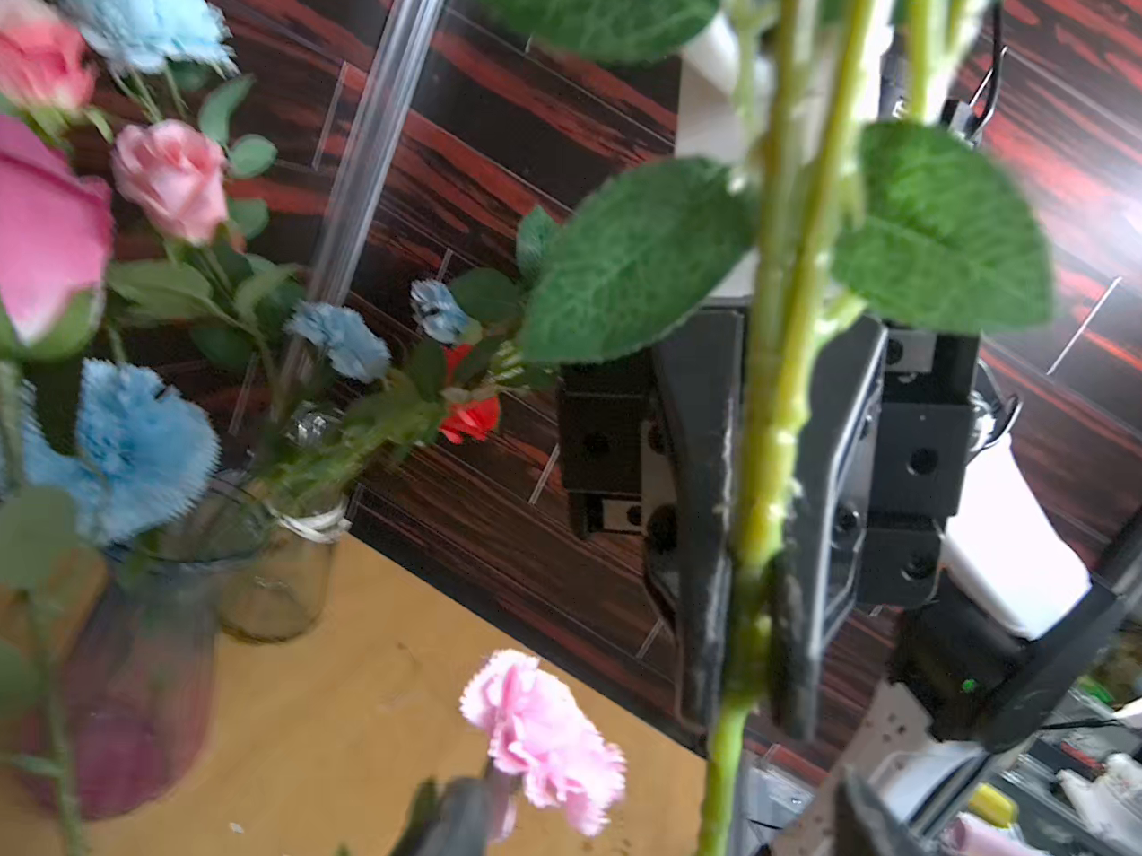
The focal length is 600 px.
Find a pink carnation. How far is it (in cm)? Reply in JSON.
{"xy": [548, 747], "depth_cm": 20.4}
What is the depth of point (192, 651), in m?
0.416
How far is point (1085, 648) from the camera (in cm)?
36.9
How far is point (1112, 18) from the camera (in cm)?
57.9
